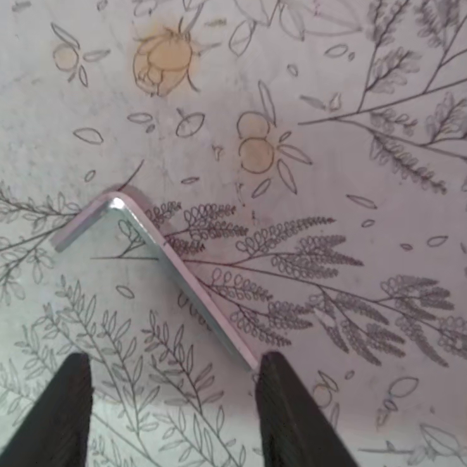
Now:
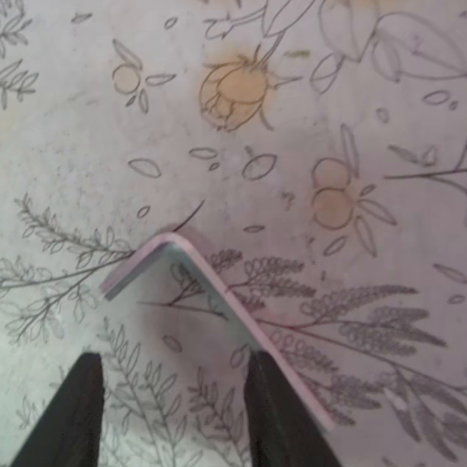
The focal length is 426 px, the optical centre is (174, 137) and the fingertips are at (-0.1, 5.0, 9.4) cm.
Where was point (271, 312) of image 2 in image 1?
[210, 253]
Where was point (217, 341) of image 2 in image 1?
[165, 285]
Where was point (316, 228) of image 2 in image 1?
[244, 174]
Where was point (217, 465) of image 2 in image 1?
[173, 397]
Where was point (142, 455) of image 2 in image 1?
[105, 398]
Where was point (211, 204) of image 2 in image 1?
[150, 162]
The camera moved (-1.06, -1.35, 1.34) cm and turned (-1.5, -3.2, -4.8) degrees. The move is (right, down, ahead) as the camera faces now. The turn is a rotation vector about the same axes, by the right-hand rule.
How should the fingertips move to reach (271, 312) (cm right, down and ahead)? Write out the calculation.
Same point in image 1: (210, 253)
Lens distortion: small
Corrected for the turn = (210, 253) rotated by (1.5, 3.2, 4.8) degrees = (224, 245)
Shift in y = 245 − 312 = -67 px
Pixels from centre = 245 − 137 = 108 px
Depth = (focal length × move down − pixels from centre × move ahead) ÷ shift = (426 × (-1.35) − 108 × 1.34) ÷ (-67) = (-575.1 − 144.72) ÷ (-67) = -719.82 ÷ (-67) = 10.7 cm
Right of the camera ≈ 2.4 cm
Down from the camera ≈ 4.1 cm
From the fingertips = (right, down, depth) − fingertips = (2.4, 4.1, 10.7) − (-0.1, 5.0, 9.4) = (2.5, -0.9, 1.3) cm
Between the fingers? no
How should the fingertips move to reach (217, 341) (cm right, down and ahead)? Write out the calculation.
Same point in image 1: (165, 285)
Lens distortion: small
Corrected for the turn = (165, 285) rotated by (1.5, 3.2, 4.8) degrees = (177, 272)
Shift in y = 272 − 341 = -69 px
Pixels from centre = 272 − 137 = 135 px
Depth = (focal length × move down − pixels from centre × move ahead) ÷ shift = (426 × (-1.35) − 135 × 1.34) ÷ (-69) = (-575.1 − 180.9) ÷ (-69) = -756 ÷ (-69) = 11.0 cm
Right of the camera ≈ 1.1 cm
Down from the camera ≈ 4.9 cm
From the fingertips = (right, down, depth) − fingertips = (1.1, 4.9, 11.0) − (-0.1, 5.0, 9.4) = (1.2, -0.1, 1.6) cm
Between the fingers? maybe
